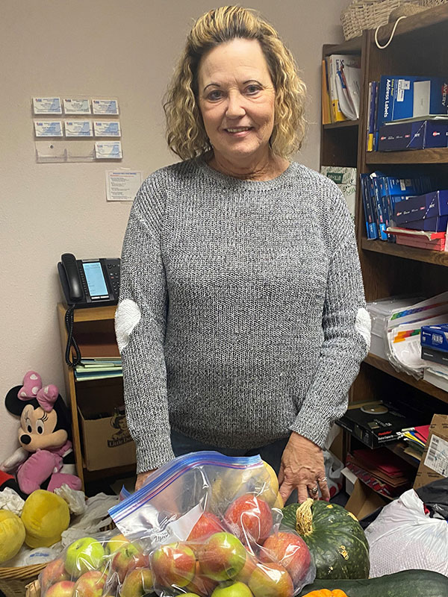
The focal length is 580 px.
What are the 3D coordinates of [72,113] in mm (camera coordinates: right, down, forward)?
(-612, -752, 2334)

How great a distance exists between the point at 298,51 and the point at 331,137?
1.34 feet

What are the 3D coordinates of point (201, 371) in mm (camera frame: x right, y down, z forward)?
(-48, 152, 1202)

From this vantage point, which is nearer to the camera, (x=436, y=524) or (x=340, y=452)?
(x=436, y=524)

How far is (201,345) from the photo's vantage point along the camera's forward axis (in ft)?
3.89

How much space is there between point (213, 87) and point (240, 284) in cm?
40

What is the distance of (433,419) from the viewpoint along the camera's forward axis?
188cm

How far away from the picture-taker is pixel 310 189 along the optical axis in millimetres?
1248

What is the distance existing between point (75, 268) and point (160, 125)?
0.72 metres

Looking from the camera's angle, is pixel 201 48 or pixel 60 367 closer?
pixel 201 48

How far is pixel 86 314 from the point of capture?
2.27 m

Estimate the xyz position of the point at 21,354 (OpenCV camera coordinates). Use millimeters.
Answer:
(-869, 242, 2471)

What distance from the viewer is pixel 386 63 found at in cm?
223

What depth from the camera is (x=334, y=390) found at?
121 cm

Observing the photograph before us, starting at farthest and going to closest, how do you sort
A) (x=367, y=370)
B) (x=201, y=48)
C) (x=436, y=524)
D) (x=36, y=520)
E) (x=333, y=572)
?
(x=367, y=370) > (x=36, y=520) > (x=436, y=524) > (x=201, y=48) > (x=333, y=572)

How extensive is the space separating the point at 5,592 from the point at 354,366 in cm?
135

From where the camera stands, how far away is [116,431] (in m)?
2.35

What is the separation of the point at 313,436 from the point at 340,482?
142 cm

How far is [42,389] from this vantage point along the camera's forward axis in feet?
7.89

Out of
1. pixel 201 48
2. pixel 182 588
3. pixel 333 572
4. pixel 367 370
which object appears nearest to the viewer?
pixel 182 588

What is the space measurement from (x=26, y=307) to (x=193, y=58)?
1543mm

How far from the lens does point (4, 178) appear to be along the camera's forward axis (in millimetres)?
2307
